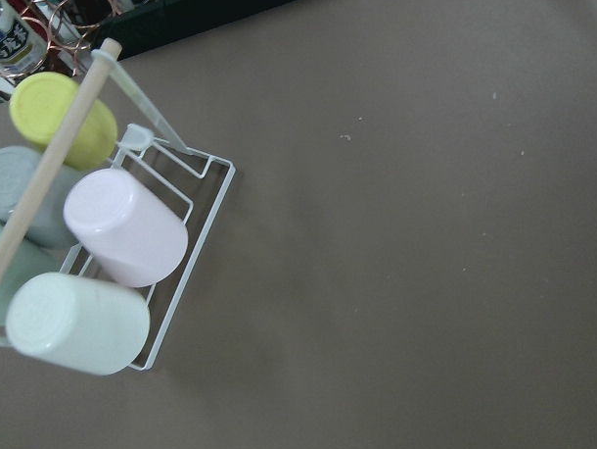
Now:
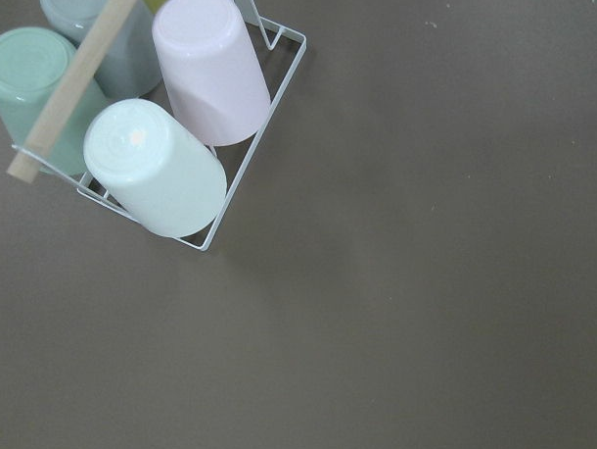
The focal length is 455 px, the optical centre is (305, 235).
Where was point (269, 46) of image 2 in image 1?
[199, 176]
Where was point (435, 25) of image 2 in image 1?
[348, 138]
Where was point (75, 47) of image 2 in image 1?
[7, 224]
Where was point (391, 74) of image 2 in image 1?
[312, 187]
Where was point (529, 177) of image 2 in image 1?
[446, 272]
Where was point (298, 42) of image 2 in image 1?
[226, 166]
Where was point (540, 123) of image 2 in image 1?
[452, 219]
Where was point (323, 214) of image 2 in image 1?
[257, 324]
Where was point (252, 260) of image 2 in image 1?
[194, 374]
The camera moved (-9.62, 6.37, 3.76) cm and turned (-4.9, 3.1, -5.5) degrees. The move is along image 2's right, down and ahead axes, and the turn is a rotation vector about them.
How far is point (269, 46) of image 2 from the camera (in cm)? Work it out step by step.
Match in image 1: (199, 176)
Lens distortion: small
Without the rotation = (199, 176) rotated by (4.9, -3.1, 5.5) degrees = (179, 123)
Disparity in x = 179 − 269 = -90 px
Pixels from centre = 179 − 305 = -126 px
Depth = (focal length × move right − pixels from centre × move ahead) ÷ disparity = (455 × (-9.62) − (-126) × 3.76) ÷ (-90) = (-4377.1 − (-473.76)) ÷ (-90) = -3903.34 ÷ (-90) = 43.4 cm
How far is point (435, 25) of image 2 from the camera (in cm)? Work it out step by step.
Match in image 1: (348, 138)
Lens distortion: small
Without the rotation = (348, 138) rotated by (4.9, -3.1, 5.5) degrees = (335, 101)
Disparity in x = 335 − 435 = -100 px
Pixels from centre = 335 − 305 = 30 px
Depth = (focal length × move right − pixels from centre × move ahead) ÷ disparity = (455 × (-9.62) − 30 × 3.76) ÷ (-100) = (-4377.1 − 112.8) ÷ (-100) = -4489.9 ÷ (-100) = 44.9 cm
